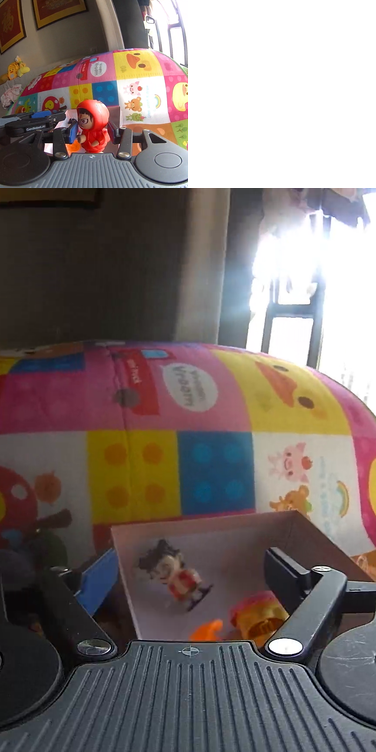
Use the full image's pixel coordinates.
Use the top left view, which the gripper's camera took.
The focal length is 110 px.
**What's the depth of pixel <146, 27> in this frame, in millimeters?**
1014 millimeters

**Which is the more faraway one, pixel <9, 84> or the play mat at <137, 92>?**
pixel <9, 84>

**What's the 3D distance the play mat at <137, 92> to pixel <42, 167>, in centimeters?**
40.2 centimeters

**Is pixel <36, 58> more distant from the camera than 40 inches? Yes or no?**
yes

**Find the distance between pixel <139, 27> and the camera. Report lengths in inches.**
29.8 inches

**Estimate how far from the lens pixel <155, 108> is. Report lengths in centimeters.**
36.5 centimeters

